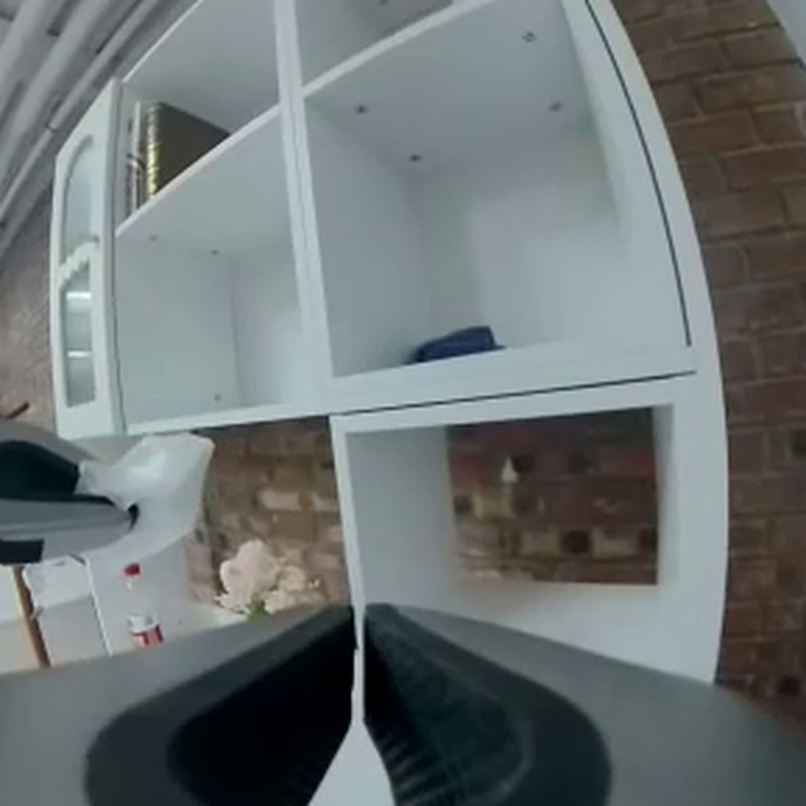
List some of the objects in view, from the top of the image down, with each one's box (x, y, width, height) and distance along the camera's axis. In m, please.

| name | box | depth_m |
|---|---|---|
| dark blue cloth | [410, 326, 89, 39] | 0.416 |
| clear plastic bottle | [123, 563, 42, 84] | 0.778 |

